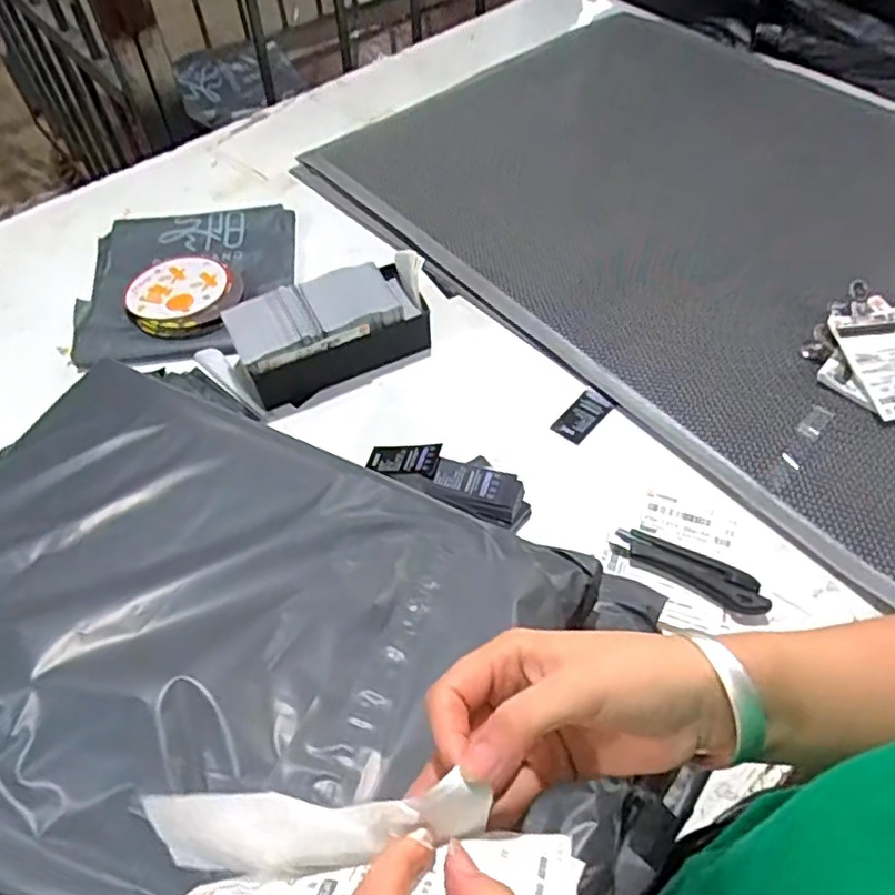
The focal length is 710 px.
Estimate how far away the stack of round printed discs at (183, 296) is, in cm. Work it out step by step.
Edges: (125, 310), (239, 276)
Real size across the view ~ 15.3 cm
Apparent size = sqrt((239 - 125)**2 + (310 - 276)**2) = 119 px
Distance = focal length * real size / apparent size = 710 * 15.3 / 119 = 91.3 cm
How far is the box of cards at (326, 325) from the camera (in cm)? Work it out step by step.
Edges: (193, 359), (422, 264)
Real size across the view ~ 28.8 cm
Apparent size = sqrt((422 - 193)**2 + (359 - 264)**2) = 248 px
Distance = focal length * real size / apparent size = 710 * 28.8 / 248 = 82.5 cm
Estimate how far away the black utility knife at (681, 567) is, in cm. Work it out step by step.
Edges: (615, 531), (771, 608)
Real size across the view ~ 16.4 cm
Apparent size = sqrt((771 - 615)**2 + (608 - 531)**2) = 174 px
Distance = focal length * real size / apparent size = 710 * 16.4 / 174 = 66.9 cm
